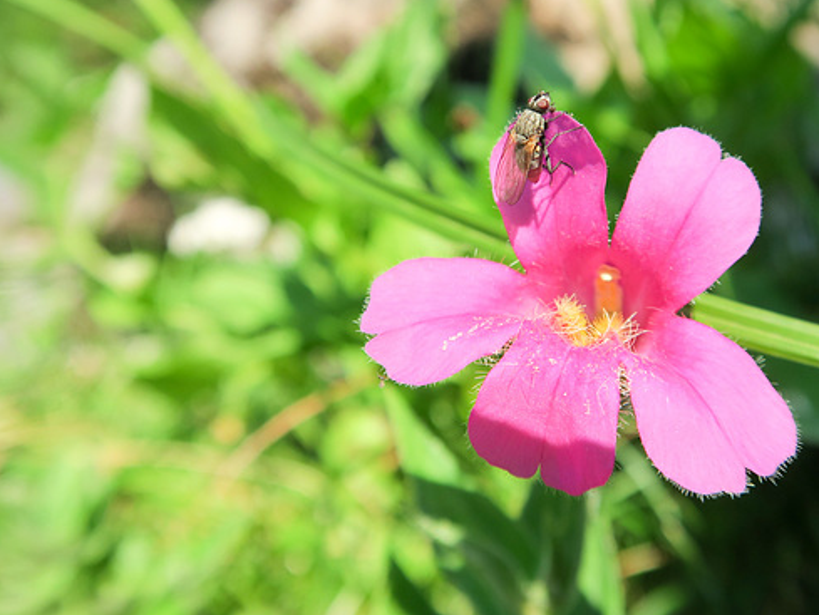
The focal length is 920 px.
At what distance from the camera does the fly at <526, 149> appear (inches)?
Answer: Approximately 2.7in
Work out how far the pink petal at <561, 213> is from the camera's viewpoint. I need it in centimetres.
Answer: Approximately 7.1cm
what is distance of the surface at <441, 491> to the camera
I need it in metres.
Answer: Approximately 0.089m
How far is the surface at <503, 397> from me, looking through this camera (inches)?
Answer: Approximately 2.5in
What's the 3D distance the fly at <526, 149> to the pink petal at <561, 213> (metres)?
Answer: Approximately 0.006m
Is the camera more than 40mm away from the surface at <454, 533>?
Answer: Yes
